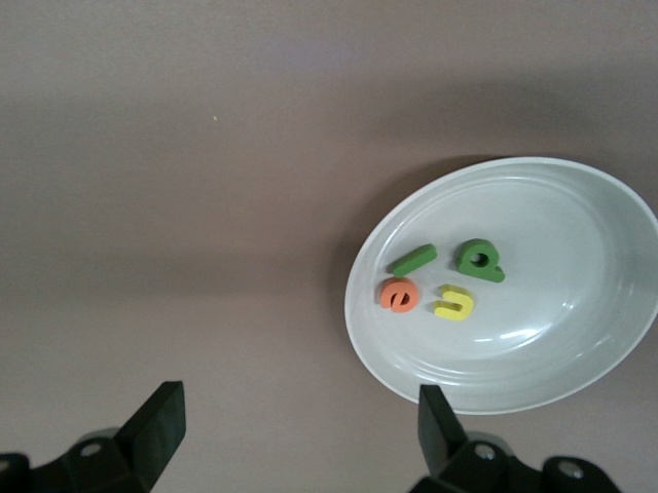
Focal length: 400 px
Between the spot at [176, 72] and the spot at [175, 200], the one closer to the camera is the spot at [176, 72].
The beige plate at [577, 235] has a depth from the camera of 249 mm.
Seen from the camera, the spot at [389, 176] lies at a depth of 243 mm.
